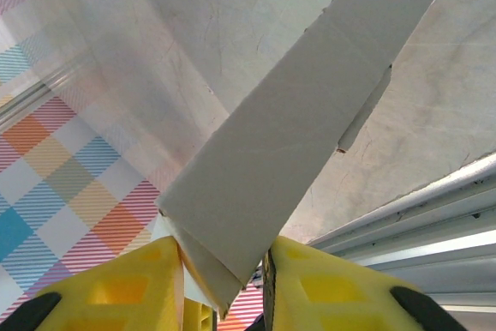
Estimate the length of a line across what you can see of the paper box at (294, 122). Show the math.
True span ~ 2.8 cm
Edges: (251, 93), (334, 149)
Span in the image = sqrt((334 - 251)**2 + (149 - 93)**2) = 100 px
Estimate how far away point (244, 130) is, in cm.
8.9
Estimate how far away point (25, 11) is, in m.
0.537
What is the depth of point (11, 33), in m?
0.724
